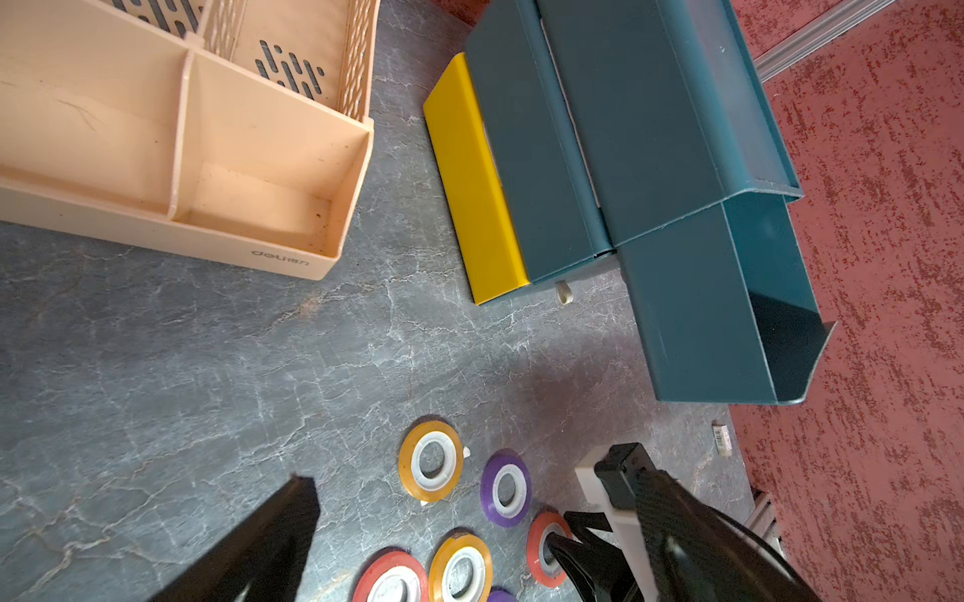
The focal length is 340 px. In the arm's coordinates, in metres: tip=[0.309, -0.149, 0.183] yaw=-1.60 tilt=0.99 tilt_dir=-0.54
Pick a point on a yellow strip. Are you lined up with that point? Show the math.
Yellow strip: at (453, 116)
Where the gripper would land, going straight down: (323, 455)
Offset right in the image ≈ 0.059 m
Offset up in the image ≈ 0.264 m
Image right, in the arm's axes = (cos(yaw), sin(yaw)) = (cos(-1.60), sin(-1.60)) = (-0.029, -1.000)
Image up, in the arm's axes = (-sin(yaw), cos(yaw)) = (1.000, -0.029)
Move = offset right * image right + offset up * image up = 0.059 * (-0.029, -1.000) + 0.264 * (1.000, -0.029) = (0.262, -0.067) m
New position = tip + move = (0.309, -0.149) + (0.262, -0.067) = (0.571, -0.216) m
Length of the move = sqrt(0.262^2 + (-0.067)^2) = 0.270 m
Lined up (within 0.02 m)? 0.270 >= 0.02, so no
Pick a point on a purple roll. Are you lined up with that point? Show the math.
Purple roll: at (506, 467)
Where the gripper would land, going straight down: (323, 455)
Offset right in the image ≈ 0.157 m
Offset up in the image ≈ -0.015 m
Image right, in the arm's axes = (cos(yaw), sin(yaw)) = (cos(-1.60), sin(-1.60)) = (-0.029, -1.000)
Image up, in the arm's axes = (-sin(yaw), cos(yaw)) = (1.000, -0.029)
Move = offset right * image right + offset up * image up = 0.157 * (-0.029, -1.000) + (-0.015) * (1.000, -0.029) = (-0.020, -0.157) m
New position = tip + move = (0.309, -0.149) + (-0.020, -0.157) = (0.289, -0.306) m
Length of the move = sqrt((-0.020)^2 + (-0.157)^2) = 0.158 m
Lined up (within 0.02 m)? 0.158 >= 0.02, so no
